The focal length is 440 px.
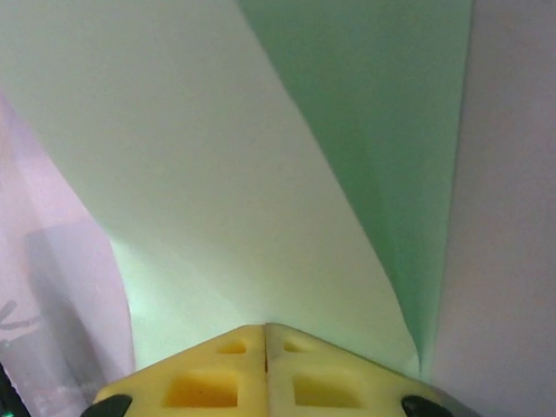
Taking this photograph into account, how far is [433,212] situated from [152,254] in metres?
0.085

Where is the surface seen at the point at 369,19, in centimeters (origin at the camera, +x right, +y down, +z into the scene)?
(1.2, -2.5, 5.8)

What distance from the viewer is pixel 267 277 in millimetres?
89

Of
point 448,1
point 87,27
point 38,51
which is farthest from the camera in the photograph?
point 38,51

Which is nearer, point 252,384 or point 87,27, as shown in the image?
point 252,384

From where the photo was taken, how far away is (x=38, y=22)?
125mm

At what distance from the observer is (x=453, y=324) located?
0.063 meters

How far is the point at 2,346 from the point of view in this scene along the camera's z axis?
37.4 cm

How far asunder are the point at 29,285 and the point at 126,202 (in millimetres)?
183

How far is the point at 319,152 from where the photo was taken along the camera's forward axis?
7.0 centimetres

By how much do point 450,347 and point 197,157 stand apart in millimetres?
59

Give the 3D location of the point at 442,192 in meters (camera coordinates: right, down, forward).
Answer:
(0.022, -0.002, 0.059)

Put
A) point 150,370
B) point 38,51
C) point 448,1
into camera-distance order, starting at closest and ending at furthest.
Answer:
point 448,1 < point 150,370 < point 38,51

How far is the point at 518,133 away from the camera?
0.051m

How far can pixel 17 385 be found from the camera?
0.366 metres

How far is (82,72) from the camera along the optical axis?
11.6cm

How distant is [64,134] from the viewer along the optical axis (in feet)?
0.457

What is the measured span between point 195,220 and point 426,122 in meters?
0.060

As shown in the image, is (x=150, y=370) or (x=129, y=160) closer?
(x=150, y=370)

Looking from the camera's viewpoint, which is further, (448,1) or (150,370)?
(150,370)

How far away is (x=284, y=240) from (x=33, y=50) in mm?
111

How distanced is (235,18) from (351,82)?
0.025 metres

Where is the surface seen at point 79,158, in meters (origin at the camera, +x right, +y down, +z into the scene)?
(-0.063, -0.016, 0.136)
